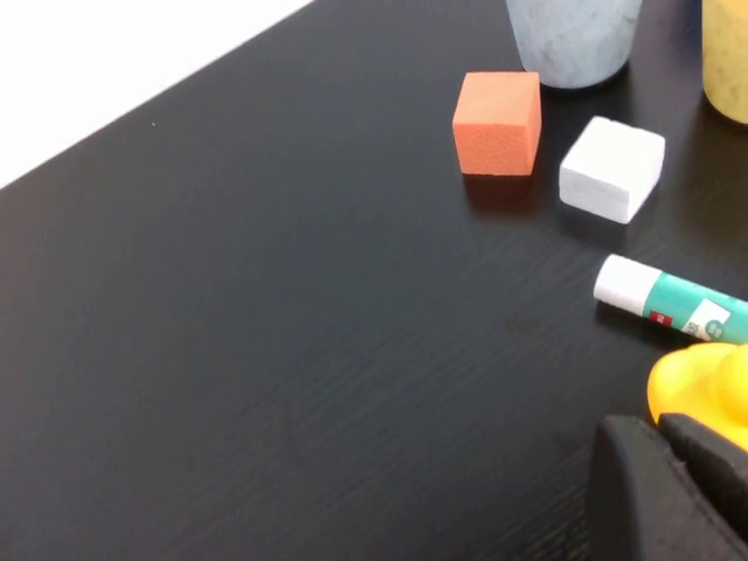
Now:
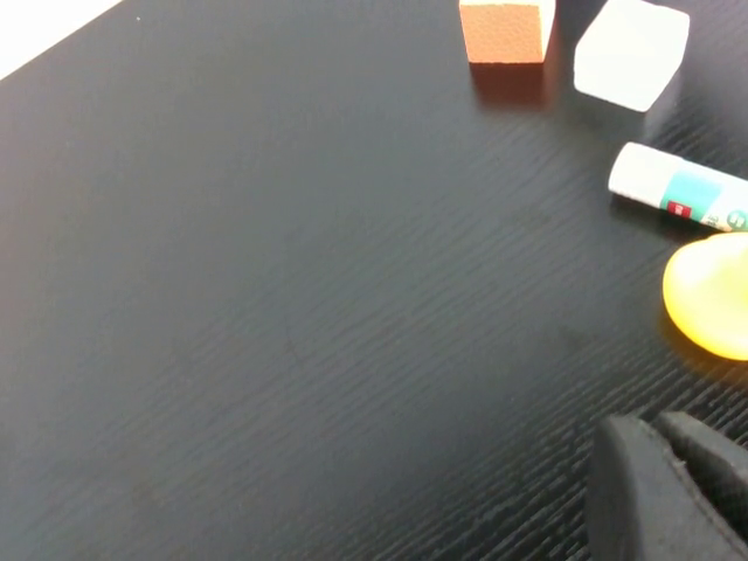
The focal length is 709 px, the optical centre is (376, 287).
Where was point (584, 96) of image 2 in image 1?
[569, 207]
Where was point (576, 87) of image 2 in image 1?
[562, 199]
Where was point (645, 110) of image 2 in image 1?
[626, 222]
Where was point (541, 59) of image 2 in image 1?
[529, 172]
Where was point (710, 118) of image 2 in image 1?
[687, 232]
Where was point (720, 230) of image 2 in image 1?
[700, 340]
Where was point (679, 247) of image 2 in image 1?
[662, 354]
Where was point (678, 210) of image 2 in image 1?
[660, 319]
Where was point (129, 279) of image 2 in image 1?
[134, 375]
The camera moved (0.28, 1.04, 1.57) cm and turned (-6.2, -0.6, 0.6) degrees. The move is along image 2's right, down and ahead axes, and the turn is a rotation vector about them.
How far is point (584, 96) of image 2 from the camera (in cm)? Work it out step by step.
In image 1: (569, 207)
Lens distortion: small
Corrected for the turn = (569, 207) rotated by (6.2, 0.6, -0.6) degrees = (579, 126)
Shift in y = 126 - 96 = 30 px
Pixels from centre = 126 - 287 = -161 px
Depth = (focal length × move down - pixels from centre × move ahead) / shift = (709 × 1.04 - (-161) × 1.57) / 30 = (737.36 - (-252.77)) / 30 = 990.13 / 30 = 33.0 cm
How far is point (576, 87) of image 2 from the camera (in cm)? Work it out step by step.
In image 1: (562, 199)
Lens distortion: small
Corrected for the turn = (562, 199) rotated by (6.2, 0.6, -0.6) degrees = (572, 117)
Shift in y = 117 - 87 = 30 px
Pixels from centre = 117 - 287 = -170 px
Depth = (focal length × move down - pixels from centre × move ahead) / shift = (709 × 1.04 - (-170) × 1.57) / 30 = (737.36 - (-266.9)) / 30 = 1004.26 / 30 = 33.5 cm
